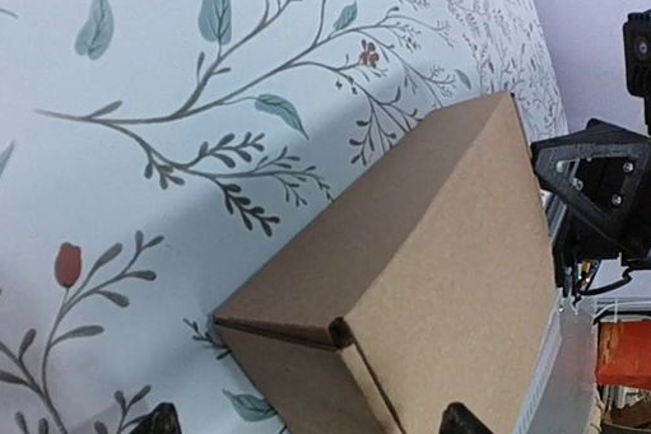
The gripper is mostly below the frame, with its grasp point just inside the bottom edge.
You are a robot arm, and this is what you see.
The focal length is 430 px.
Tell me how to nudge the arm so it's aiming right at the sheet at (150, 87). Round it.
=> 5 cm to the left, 7 cm up.
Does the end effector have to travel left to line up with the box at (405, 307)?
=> No.
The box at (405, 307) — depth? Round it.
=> 11 cm.
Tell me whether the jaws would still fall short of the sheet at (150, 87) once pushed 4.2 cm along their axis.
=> Yes.
